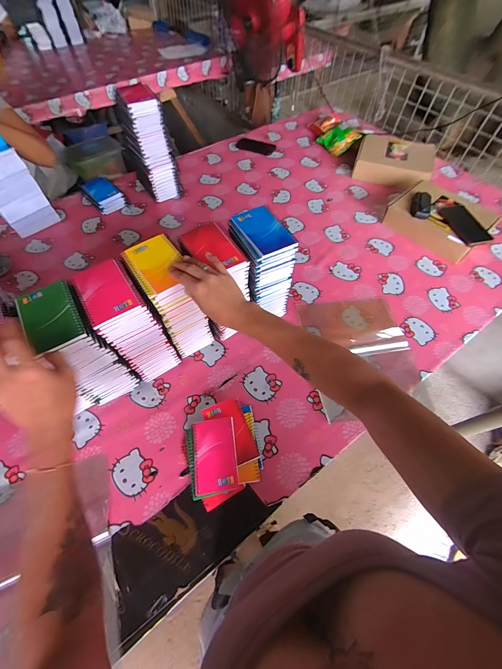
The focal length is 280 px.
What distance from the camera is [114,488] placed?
54.0 centimetres

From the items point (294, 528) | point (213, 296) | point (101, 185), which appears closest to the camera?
point (213, 296)

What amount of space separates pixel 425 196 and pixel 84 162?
2.195 m

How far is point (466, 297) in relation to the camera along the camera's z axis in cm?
79.9

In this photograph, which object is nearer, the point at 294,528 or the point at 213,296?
the point at 213,296

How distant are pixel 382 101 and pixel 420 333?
1.208 metres

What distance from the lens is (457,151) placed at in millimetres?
1163

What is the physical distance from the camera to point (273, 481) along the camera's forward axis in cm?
54.8

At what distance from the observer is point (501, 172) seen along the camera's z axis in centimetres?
117.5

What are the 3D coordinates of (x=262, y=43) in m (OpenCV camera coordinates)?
(0.059, -1.449, 1.381)

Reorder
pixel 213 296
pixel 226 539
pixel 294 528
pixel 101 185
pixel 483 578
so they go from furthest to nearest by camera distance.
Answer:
pixel 101 185, pixel 294 528, pixel 226 539, pixel 213 296, pixel 483 578

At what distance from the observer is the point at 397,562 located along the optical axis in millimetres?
235

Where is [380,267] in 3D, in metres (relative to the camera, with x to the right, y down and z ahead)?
(0.398, -0.207, 0.852)

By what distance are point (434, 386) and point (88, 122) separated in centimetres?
305.1

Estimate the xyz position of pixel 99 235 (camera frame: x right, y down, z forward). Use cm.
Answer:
(-50.5, -32.9, 92.4)

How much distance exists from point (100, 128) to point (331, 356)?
2678mm

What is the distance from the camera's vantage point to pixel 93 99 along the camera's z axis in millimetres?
1631

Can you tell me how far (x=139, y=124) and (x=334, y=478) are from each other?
1616mm

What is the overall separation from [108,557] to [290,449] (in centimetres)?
37.6

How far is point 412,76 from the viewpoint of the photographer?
1.125 m

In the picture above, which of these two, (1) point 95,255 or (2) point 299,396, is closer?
(2) point 299,396

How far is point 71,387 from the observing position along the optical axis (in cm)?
36.0

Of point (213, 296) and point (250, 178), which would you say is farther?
point (250, 178)
